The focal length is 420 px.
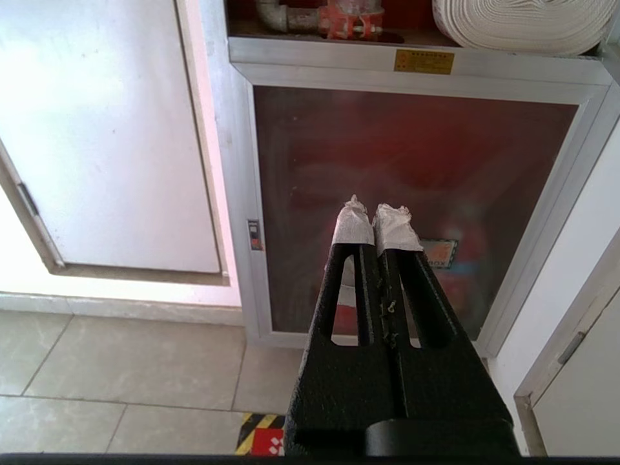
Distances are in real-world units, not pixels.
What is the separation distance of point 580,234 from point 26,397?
150.9cm

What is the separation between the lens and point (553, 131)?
0.710 m

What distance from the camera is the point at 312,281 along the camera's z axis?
1018mm

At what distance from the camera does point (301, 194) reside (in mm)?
848

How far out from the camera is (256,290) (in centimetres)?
104.2

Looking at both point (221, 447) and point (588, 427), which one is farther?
point (221, 447)

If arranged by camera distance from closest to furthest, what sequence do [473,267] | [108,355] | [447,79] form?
[447,79]
[473,267]
[108,355]

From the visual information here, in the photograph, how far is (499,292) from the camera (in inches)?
38.70

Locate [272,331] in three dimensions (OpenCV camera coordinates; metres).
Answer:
(-0.100, 0.269, 1.149)

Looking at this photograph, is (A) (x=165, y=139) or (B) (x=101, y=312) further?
(B) (x=101, y=312)

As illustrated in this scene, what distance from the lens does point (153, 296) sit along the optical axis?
4.615ft

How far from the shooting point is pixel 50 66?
96.1 centimetres

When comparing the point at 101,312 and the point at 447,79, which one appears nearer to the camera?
the point at 447,79

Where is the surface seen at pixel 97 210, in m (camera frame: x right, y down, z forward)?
(-0.596, -0.063, 1.225)

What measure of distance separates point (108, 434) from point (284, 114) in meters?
1.018

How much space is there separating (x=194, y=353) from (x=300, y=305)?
19.27 inches

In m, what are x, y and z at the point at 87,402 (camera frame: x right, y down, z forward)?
(-0.642, 0.491, 1.253)

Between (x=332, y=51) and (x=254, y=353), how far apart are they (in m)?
0.984

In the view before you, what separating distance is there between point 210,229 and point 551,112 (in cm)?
90.3

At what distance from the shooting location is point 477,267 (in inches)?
37.00

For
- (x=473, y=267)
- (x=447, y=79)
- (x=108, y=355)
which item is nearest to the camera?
(x=447, y=79)

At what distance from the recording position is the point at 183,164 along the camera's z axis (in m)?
1.095

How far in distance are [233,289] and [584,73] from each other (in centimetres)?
106.6
